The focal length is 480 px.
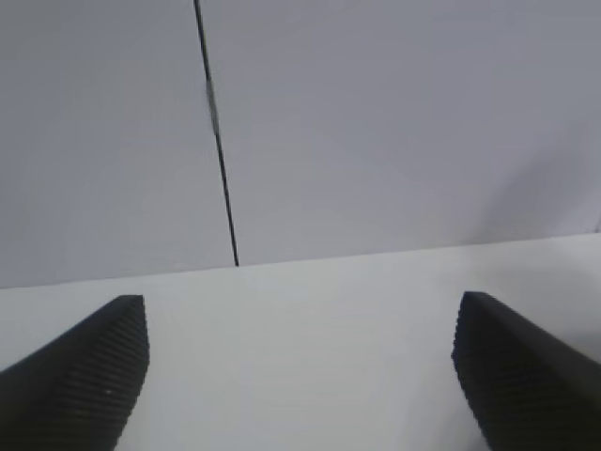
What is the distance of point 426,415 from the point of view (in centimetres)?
35.1

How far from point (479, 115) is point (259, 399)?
0.306 meters

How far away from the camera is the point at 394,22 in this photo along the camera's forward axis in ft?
1.243

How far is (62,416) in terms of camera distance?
8.3cm

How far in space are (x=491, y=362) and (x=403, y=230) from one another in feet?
1.330

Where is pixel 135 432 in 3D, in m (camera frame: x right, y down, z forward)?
(-0.122, 0.156, 0.349)

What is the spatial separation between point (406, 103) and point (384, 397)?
0.793 ft

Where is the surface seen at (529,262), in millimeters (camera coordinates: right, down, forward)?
(227, 50, 498)

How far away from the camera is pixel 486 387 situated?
0.106 metres

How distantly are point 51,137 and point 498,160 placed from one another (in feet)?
1.321

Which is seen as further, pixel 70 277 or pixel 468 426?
pixel 70 277

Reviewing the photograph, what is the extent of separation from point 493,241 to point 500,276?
0.058m

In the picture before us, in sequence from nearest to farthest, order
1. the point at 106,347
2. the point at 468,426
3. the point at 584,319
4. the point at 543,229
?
the point at 106,347
the point at 468,426
the point at 584,319
the point at 543,229

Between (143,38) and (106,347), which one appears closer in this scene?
(106,347)

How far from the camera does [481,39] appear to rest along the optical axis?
398mm

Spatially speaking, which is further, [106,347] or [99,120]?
[99,120]

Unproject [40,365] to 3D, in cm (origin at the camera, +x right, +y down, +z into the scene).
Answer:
(-4.7, 2.7, 8.6)

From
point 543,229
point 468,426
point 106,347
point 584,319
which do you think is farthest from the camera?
point 543,229

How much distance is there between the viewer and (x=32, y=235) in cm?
46.1

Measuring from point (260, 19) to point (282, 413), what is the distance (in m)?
0.294

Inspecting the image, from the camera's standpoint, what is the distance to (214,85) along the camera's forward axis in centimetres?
39.4

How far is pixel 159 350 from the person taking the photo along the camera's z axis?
41.4 centimetres

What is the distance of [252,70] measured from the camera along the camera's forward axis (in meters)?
0.389
